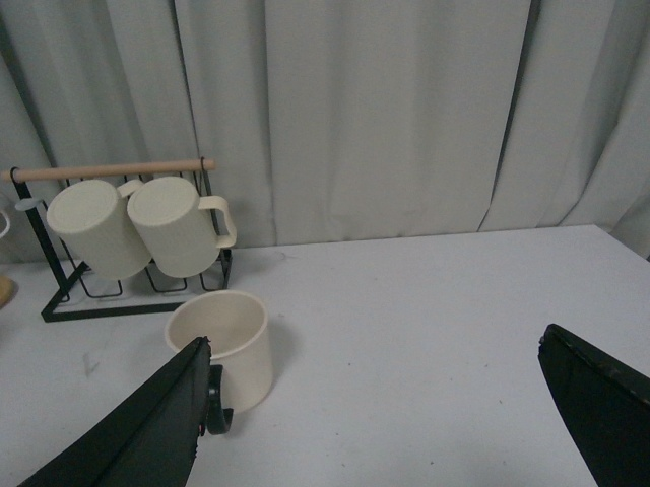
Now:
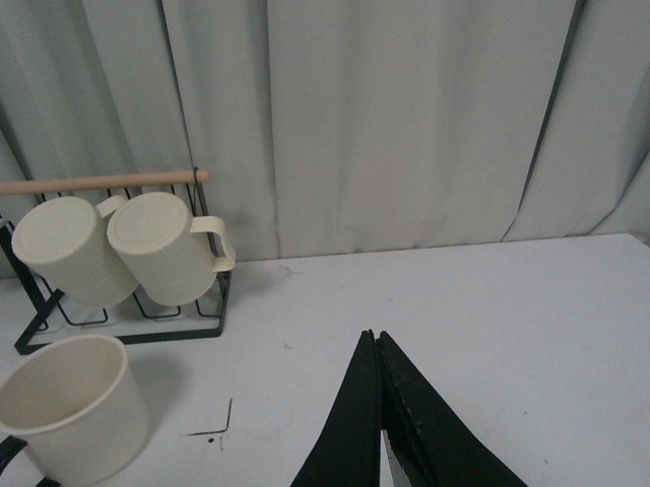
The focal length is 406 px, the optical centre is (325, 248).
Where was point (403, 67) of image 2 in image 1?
[382, 72]
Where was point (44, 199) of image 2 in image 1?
[69, 184]
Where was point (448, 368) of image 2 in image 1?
[422, 332]
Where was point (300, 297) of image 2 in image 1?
[293, 277]
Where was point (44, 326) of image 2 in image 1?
[66, 298]
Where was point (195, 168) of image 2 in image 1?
[202, 158]
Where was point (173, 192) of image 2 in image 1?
[182, 177]
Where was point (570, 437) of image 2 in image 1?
[523, 384]
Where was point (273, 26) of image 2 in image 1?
[271, 37]
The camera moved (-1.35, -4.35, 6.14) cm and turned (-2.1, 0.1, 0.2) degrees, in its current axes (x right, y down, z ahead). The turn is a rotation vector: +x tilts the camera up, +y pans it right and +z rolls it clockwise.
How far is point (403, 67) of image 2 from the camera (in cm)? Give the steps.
In image 1: (382, 72)
Lens distortion: small
Corrected for the turn = (382, 72) rotated by (2.1, -0.1, -0.2) degrees = (382, 54)
Shift in x = 382 − 403 = -21 px
Pixels from centre = 382 − 325 = 57 px
Depth = (focal length × move right − pixels from centre × move ahead) / shift = (406 × (-1.35) − 57 × 6.14) / (-21) = (-548.1 − 349.98) / (-21) = -898.08 / (-21) = 42.8 cm
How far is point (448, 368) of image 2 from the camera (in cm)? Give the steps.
In image 1: (422, 332)
Lens distortion: small
Corrected for the turn = (422, 332) rotated by (2.1, -0.1, -0.2) degrees = (421, 316)
Shift in y = 316 − 368 = -52 px
Pixels from centre = 316 − 248 = 68 px
Depth = (focal length × move down − pixels from centre × move ahead) / shift = (406 × (-4.35) − 68 × 6.14) / (-52) = (-1766.1 − 417.52) / (-52) = -2183.62 / (-52) = 42.0 cm
